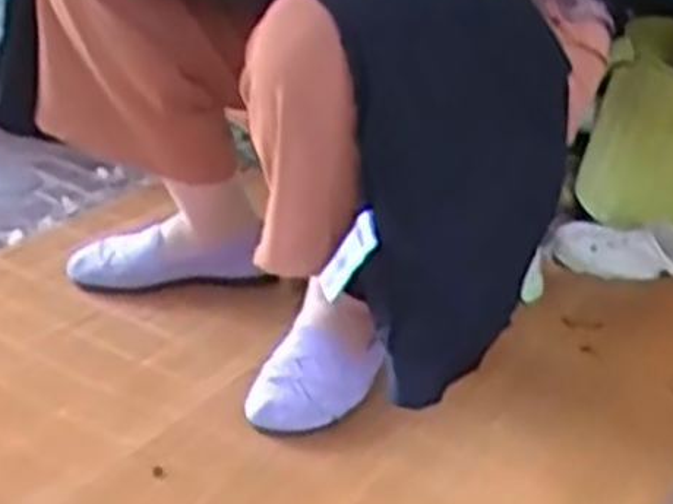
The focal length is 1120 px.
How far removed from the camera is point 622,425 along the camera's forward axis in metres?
1.151

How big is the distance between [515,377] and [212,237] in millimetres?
378

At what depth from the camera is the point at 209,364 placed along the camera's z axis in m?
1.213

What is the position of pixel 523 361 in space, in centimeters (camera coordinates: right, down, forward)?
(20.6, 12.2, 122.4)

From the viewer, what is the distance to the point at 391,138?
0.902 metres

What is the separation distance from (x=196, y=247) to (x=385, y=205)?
0.422 meters

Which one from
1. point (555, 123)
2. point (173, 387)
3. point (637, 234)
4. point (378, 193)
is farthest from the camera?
point (637, 234)

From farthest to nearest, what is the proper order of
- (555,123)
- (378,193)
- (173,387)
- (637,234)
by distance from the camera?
(637,234)
(173,387)
(555,123)
(378,193)

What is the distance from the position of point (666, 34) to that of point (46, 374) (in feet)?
3.030

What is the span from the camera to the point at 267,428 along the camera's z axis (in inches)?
43.88

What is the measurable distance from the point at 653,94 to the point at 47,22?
775mm

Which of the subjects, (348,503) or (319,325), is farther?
(319,325)

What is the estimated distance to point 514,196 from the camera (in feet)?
3.197

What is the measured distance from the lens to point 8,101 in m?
1.270

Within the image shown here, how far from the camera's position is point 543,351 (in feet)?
4.109

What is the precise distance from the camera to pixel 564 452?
1091 mm

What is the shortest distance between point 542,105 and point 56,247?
0.645 meters

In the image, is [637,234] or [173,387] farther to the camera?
[637,234]

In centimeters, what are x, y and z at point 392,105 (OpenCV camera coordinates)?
(4.5, -11.6, 89.0)

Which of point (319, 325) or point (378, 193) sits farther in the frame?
point (319, 325)

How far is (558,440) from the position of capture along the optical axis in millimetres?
1106

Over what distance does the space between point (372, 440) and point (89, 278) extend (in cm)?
40.3

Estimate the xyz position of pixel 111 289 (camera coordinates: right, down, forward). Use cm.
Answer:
(-25.5, 4.4, 129.9)
